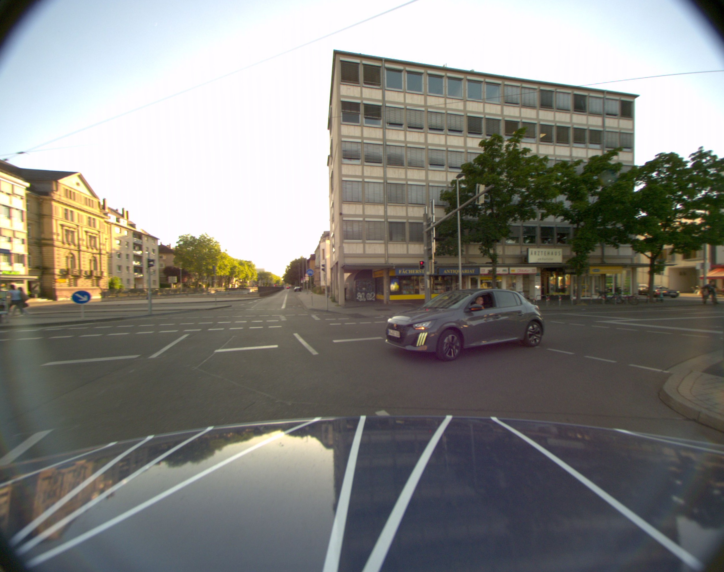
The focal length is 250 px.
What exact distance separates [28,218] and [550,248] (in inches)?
2520

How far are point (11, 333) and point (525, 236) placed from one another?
102 feet

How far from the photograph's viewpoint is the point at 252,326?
1115cm

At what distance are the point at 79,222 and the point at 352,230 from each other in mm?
53825

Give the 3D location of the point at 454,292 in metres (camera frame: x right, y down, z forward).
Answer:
(7.85, 0.33, 21.96)

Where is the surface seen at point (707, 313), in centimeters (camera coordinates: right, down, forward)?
(2033, 146, 1504)

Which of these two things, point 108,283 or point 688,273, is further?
point 108,283

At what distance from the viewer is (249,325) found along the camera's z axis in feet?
37.0

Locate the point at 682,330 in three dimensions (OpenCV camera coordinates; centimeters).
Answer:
(1163, 150, 927)

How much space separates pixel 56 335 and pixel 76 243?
169ft

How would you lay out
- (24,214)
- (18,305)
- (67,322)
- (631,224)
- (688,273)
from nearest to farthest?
(67,322), (18,305), (631,224), (24,214), (688,273)

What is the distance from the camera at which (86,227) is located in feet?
148

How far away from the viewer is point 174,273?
74007 millimetres

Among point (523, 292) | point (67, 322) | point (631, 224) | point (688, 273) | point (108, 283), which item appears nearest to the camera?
point (67, 322)

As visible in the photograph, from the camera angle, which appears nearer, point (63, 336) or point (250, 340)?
point (250, 340)

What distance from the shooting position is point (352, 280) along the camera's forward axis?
26.3 metres

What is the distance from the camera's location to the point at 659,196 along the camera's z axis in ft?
51.4

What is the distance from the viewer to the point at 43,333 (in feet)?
30.8

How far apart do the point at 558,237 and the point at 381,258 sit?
55.3 ft

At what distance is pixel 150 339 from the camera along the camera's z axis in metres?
8.17

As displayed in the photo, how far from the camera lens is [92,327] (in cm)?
1071

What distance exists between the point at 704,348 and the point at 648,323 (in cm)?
635

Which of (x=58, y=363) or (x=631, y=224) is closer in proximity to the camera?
(x=58, y=363)
